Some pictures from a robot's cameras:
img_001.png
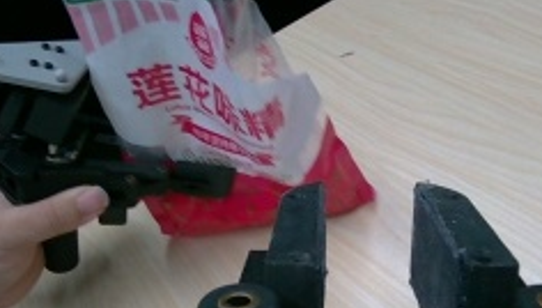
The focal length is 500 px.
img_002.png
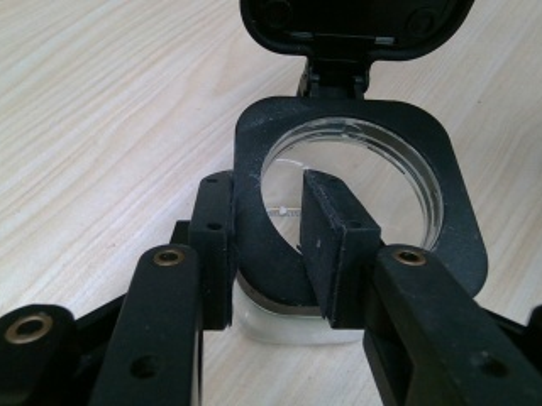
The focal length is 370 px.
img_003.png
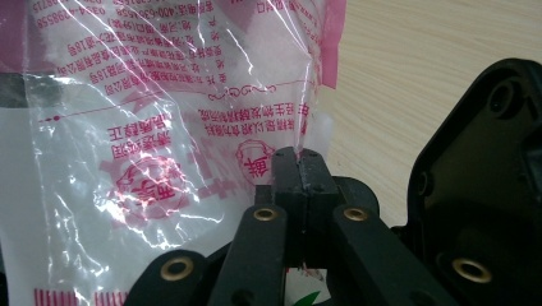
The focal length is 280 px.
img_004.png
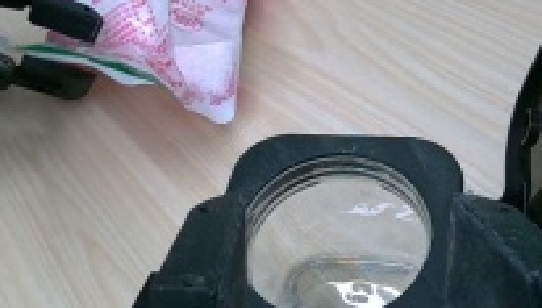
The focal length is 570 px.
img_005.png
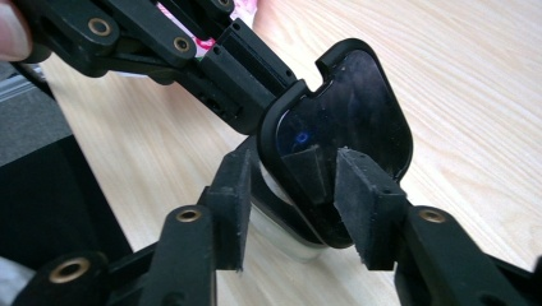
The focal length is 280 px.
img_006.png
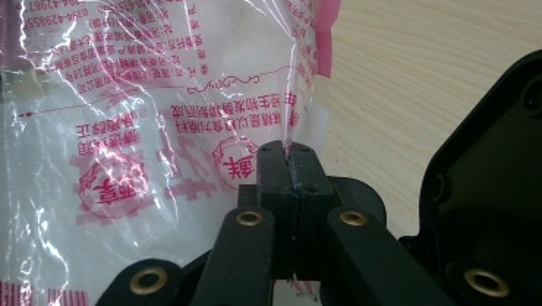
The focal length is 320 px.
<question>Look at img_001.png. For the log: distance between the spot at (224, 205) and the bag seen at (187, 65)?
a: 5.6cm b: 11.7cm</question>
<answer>b</answer>
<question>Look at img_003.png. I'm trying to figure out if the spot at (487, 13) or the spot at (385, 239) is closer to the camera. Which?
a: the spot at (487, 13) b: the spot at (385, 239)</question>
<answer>b</answer>
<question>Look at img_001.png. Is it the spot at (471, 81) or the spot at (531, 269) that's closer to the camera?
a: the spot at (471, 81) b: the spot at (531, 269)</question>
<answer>b</answer>
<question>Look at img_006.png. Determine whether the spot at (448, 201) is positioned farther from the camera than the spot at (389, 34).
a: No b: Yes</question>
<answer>a</answer>
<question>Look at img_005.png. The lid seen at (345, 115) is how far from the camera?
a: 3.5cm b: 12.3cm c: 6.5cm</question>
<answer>b</answer>
